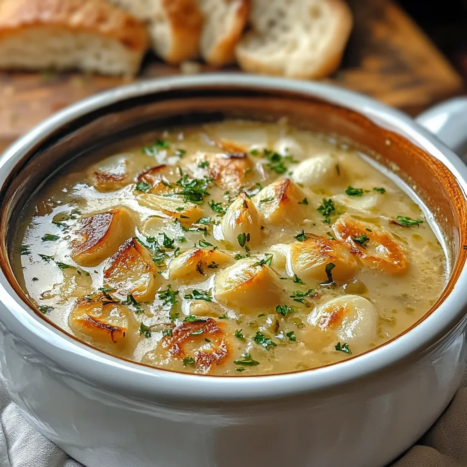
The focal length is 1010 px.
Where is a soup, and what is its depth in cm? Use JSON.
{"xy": [228, 251], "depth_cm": 33.8}
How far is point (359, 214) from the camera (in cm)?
36.3
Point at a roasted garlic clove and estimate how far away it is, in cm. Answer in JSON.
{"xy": [194, 346], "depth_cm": 30.2}
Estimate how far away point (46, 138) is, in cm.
36.4
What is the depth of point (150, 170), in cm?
37.9
